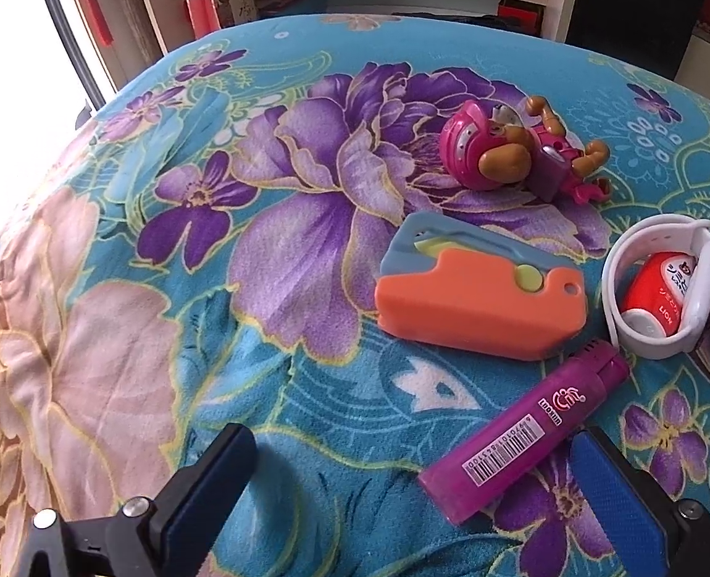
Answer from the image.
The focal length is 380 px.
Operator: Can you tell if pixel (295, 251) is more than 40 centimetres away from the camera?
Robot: no
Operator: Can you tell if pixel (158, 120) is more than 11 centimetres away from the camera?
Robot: yes
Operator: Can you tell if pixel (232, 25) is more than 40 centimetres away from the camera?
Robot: yes
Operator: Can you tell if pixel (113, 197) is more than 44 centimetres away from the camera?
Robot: no
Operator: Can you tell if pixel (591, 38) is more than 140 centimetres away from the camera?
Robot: no
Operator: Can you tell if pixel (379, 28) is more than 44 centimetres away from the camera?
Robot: no
